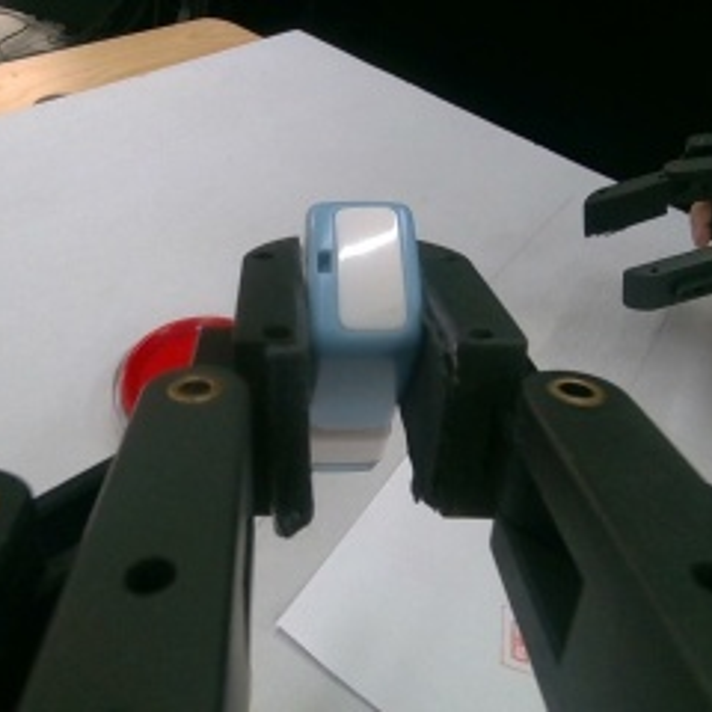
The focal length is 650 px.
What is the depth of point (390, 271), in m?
0.099
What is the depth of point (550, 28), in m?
0.909
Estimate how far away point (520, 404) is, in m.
0.078
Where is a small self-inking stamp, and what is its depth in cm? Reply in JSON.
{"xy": [360, 256], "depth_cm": 10.1}
